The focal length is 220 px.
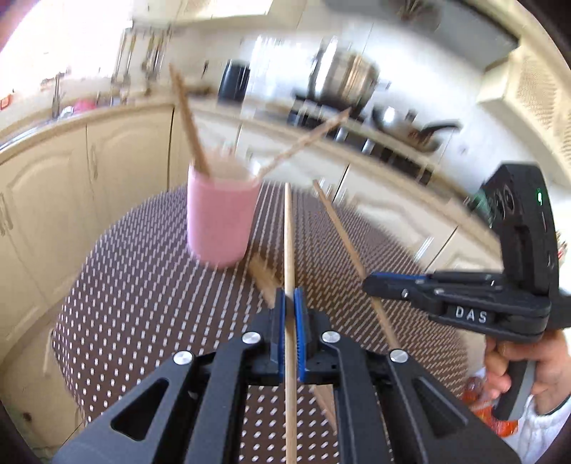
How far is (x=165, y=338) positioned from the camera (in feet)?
0.556

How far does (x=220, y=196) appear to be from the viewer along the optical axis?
0.207 metres

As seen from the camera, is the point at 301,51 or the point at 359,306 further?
the point at 301,51

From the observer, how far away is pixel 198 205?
0.713 feet

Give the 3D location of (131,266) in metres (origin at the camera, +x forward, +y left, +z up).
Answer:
(0.214, 0.187, -0.033)

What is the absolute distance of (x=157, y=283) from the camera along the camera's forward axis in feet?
0.694

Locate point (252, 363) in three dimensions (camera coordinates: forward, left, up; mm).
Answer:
(69, 12, -45)

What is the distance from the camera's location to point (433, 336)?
25.7cm

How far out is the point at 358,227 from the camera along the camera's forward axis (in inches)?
17.37

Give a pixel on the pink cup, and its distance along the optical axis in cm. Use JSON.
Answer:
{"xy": [220, 221], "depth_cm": 22.6}

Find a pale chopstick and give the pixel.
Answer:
[288, 257]

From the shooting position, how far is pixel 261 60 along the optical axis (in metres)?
1.047

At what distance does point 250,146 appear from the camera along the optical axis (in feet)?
2.421

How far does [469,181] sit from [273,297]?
126.8 centimetres

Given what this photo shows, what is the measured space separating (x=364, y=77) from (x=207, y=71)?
3.942 ft

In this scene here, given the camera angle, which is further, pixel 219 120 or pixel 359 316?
pixel 219 120

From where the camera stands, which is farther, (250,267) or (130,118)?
(130,118)

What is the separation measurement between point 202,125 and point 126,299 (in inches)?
32.13

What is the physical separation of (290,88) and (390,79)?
1.933 feet
